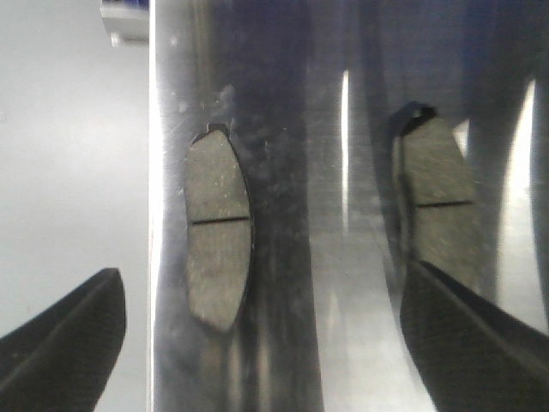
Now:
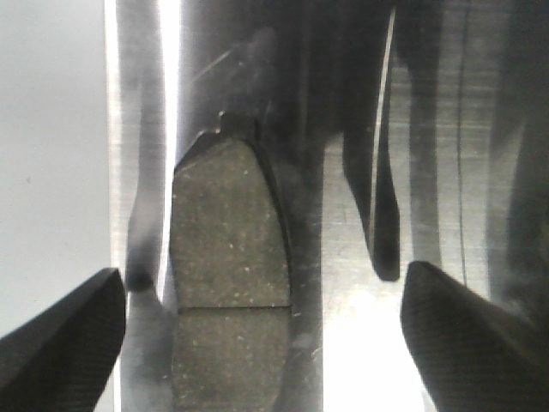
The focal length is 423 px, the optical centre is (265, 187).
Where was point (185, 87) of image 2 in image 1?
[188, 113]
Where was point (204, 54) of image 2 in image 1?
[198, 97]
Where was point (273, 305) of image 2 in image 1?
[240, 215]
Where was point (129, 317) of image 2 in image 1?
[157, 247]
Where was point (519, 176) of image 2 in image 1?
[370, 146]
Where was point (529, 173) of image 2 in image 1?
[375, 144]
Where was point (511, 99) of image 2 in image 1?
[357, 108]
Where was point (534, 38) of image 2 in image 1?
[362, 78]
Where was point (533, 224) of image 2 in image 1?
[384, 171]
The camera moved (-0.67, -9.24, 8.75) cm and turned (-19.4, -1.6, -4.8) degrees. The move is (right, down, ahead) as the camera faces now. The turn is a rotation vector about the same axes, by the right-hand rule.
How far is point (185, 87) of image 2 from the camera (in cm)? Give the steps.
In image 1: (188, 113)
Lens distortion: small
Corrected for the turn = (188, 113) rotated by (19.4, 1.6, 4.8) degrees = (205, -57)
Disparity in y = -57 − 87 = -144 px
Pixels from centre = -57 − 187 = -244 px
Depth = (focal length × move down − pixels from centre × move ahead) ÷ disparity = (423 × (-9.24) − (-244) × 8.75) ÷ (-144) = (-3908.52 − (-2135)) ÷ (-144) = -1773.52 ÷ (-144) = 12.3 cm
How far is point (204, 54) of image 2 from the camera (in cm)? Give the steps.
In image 1: (198, 97)
Lens distortion: small
Corrected for the turn = (198, 97) rotated by (19.4, 1.6, 4.8) degrees = (217, -76)
Disparity in y = -76 − 54 = -130 px
Pixels from centre = -76 − 187 = -263 px
Depth = (focal length × move down − pixels from centre × move ahead) ÷ disparity = (423 × (-9.24) − (-263) × 8.75) ÷ (-130) = (-3908.52 − (-2301.25)) ÷ (-130) = -1607.27 ÷ (-130) = 12.4 cm
